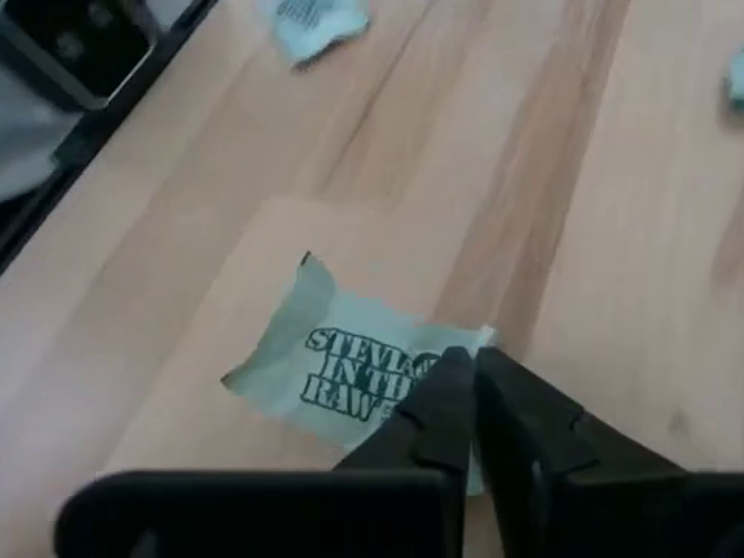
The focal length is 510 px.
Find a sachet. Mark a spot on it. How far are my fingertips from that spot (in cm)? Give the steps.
Where the fingertips would meet: at (468, 369), depth ≈ 10.9 cm
Sachet: at (349, 365), depth ≈ 11.6 cm
Forward = object depth − fingertip depth = 11.6 − 10.9 = 0.7 cm
Right of the fingertips ≈ -2.7 cm
Down from the fingertips ≈ 0.0 cm
Straight-line distance = √(forward² + right² + down²) = √(0.7² + (-2.7)² + 0.0²) = 2.8 cm
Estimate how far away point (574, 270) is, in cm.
11.4
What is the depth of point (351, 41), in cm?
17.7
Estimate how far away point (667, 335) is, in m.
0.102
